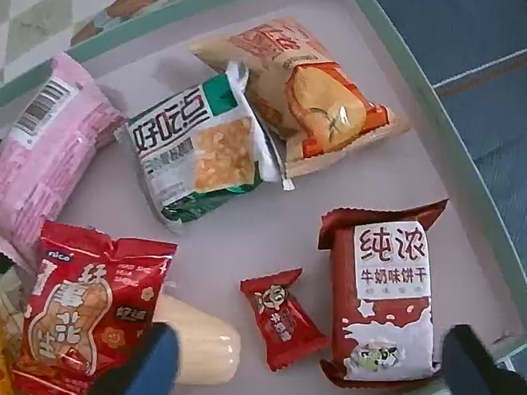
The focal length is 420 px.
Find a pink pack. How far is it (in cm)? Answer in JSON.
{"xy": [43, 159], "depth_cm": 16.7}
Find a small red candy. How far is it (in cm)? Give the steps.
Location: (283, 321)
Edge pixels: (269, 275), (301, 360)
Size in pixels = sqrt((301 - 269)**2 + (360 - 275)**2) = 91 px
Actual size ~ 3.9 cm
Distance = focal length * actual size / size in pixels = 420 * 3.9 / 91 = 18.0 cm
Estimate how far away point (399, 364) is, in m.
0.154
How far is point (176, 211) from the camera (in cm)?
17.9
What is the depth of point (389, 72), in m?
0.216
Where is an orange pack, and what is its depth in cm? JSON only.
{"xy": [306, 91], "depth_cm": 17.3}
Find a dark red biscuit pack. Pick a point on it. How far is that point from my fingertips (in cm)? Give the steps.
Where the fingertips would meet: pixel (310, 330), depth ~ 12.9 cm
Dark red biscuit pack: pixel (384, 300), depth ~ 16.1 cm
Ahead = object depth - fingertip depth = 16.1 - 12.9 = 3.2 cm
Right of the fingertips ~ 3.0 cm
Down from the fingertips ~ -0.3 cm
Total distance = sqrt(ahead**2 + right**2 + down**2) = sqrt(3.2**2 + 3.0**2 + (-0.3)**2) = 4.4 cm
